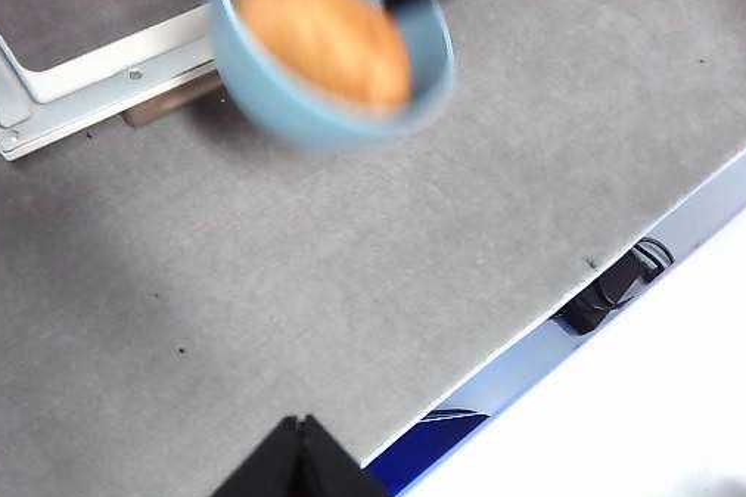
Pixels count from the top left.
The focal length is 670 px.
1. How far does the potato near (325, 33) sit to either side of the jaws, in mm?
11 mm to the right.
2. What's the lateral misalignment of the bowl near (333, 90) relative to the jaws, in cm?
1.6 cm to the right.
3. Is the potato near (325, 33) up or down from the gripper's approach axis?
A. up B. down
A
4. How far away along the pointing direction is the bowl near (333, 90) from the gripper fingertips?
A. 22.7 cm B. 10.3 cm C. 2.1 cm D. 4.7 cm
A
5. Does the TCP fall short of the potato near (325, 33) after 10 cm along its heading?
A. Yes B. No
A
